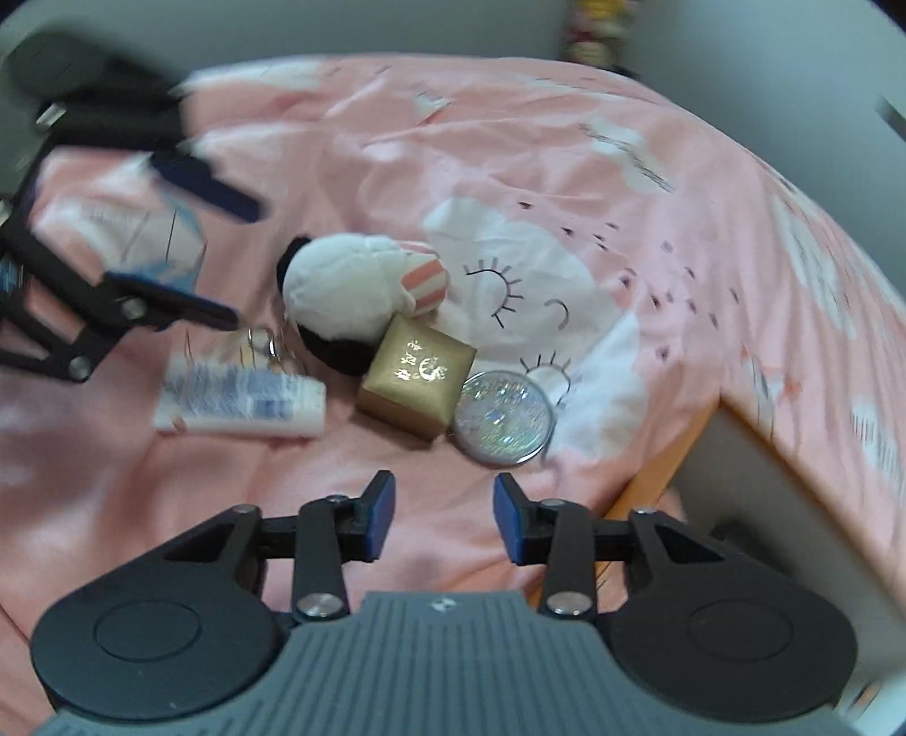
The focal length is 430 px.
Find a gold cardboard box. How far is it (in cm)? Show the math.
Pixel: (410, 389)
Edges: (396, 426), (437, 331)
Size in pixels = √((437 − 396)² + (426 − 331)²) = 103 px
Actual size ≈ 6.7 cm
Distance from the camera = focal length × actual size ÷ size in pixels = 430 × 6.7 ÷ 103 = 28.0 cm
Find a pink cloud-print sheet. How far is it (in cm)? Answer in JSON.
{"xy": [583, 175], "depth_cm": 47.7}
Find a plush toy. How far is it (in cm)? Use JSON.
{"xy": [344, 285], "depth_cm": 25.5}
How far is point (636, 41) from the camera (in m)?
1.41
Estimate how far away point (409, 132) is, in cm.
41.4
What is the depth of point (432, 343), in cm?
27.3
